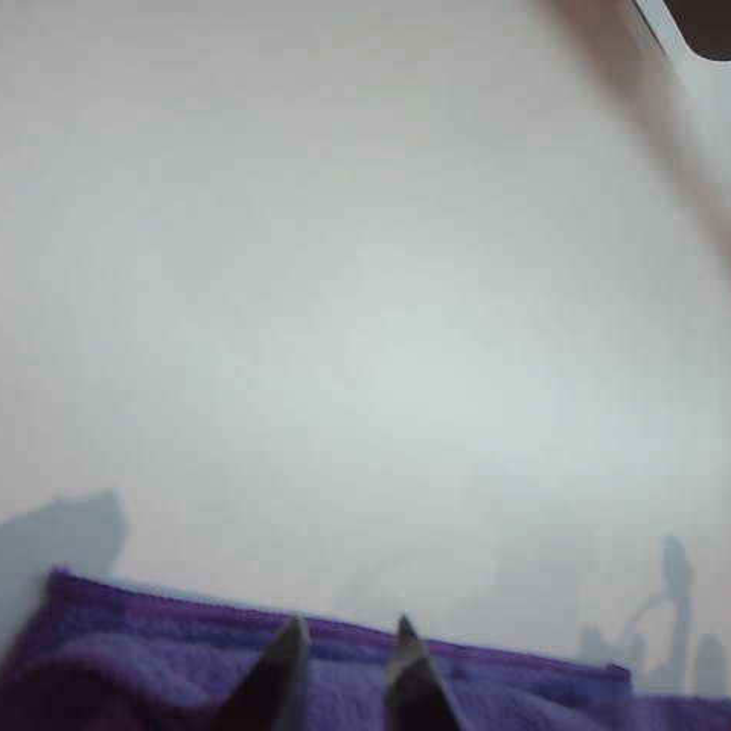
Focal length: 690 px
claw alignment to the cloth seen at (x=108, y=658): 57 millimeters left / 47 millimeters down.
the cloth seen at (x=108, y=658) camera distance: 148 millimeters.
